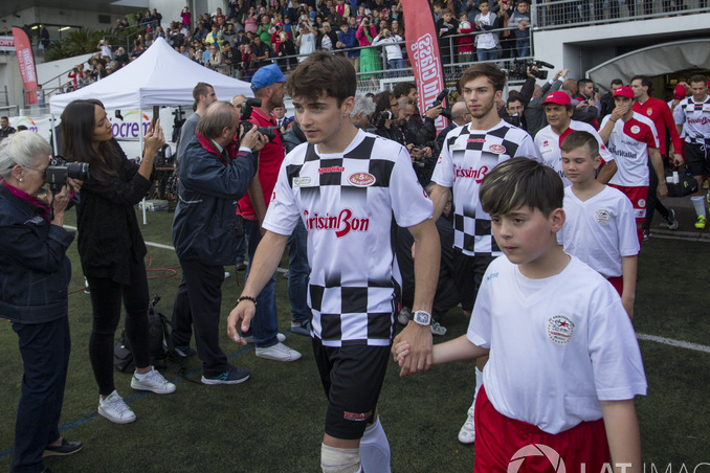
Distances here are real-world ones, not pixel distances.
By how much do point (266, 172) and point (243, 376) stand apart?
163 cm

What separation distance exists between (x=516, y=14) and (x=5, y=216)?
45.3 ft

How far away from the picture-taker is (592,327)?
1782 mm

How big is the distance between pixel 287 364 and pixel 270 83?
89.1 inches

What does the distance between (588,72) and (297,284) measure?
35.8 feet

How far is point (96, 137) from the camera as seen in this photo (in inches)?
138

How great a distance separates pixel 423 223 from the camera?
246 centimetres

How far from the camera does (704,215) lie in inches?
334

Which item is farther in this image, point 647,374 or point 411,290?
point 411,290

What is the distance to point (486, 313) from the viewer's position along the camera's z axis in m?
2.10

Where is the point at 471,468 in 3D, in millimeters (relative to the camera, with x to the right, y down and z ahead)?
(613, 1219, 3230)

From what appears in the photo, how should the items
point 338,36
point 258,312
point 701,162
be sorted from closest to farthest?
1. point 258,312
2. point 701,162
3. point 338,36

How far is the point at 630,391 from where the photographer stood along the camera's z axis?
5.62 feet

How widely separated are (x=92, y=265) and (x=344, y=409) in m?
2.04

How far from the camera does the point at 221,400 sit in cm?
416

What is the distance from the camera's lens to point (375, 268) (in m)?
2.43

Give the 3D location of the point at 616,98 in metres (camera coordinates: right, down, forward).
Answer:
(2.71, -1.43, 6.46)

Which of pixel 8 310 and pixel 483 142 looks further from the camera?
pixel 483 142

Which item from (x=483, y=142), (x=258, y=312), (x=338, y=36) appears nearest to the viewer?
(x=483, y=142)

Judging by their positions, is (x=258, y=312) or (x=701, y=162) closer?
(x=258, y=312)

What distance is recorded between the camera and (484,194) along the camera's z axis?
1956 millimetres

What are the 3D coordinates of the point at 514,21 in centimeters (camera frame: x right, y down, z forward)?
(373, -503, 1450)

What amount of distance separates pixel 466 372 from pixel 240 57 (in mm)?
17388
